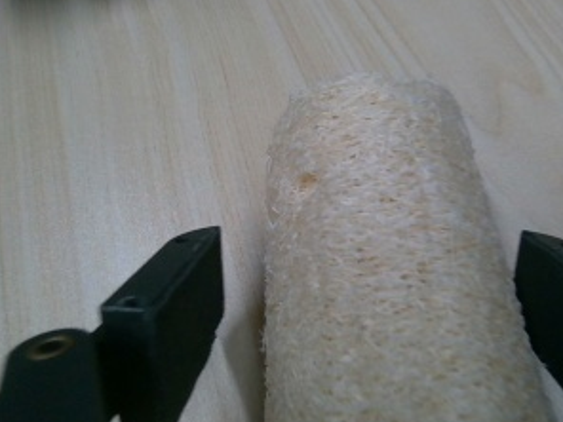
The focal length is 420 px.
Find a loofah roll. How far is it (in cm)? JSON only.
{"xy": [404, 371], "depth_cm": 5.7}
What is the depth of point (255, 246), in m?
0.12
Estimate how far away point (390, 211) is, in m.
0.07
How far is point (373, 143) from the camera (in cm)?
7.4
